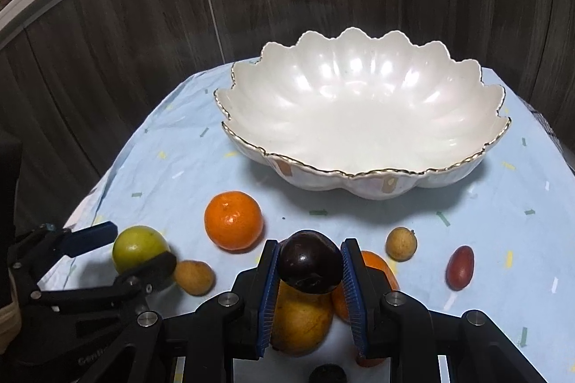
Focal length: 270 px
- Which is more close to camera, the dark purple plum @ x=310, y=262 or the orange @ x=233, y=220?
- The dark purple plum
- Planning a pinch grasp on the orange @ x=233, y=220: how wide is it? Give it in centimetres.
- 4.4 cm
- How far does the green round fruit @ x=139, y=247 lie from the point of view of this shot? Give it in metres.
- 0.158 m
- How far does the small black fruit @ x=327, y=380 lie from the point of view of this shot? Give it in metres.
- 0.120 m
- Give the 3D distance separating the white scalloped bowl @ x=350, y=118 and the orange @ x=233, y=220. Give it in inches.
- 7.1 in
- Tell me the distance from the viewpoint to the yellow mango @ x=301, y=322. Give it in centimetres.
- 12.6 cm
